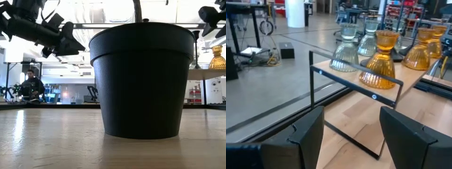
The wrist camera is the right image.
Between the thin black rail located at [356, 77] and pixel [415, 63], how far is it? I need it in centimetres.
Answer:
Around 17.0 cm, point to point.
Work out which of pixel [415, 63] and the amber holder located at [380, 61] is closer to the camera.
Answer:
The nearer one is the amber holder located at [380, 61].
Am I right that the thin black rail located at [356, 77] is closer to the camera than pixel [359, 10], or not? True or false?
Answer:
True.
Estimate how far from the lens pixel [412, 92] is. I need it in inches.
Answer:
About 22.4 in from the camera.
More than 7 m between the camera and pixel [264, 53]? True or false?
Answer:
False.
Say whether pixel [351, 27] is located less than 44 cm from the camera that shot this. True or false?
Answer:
True.
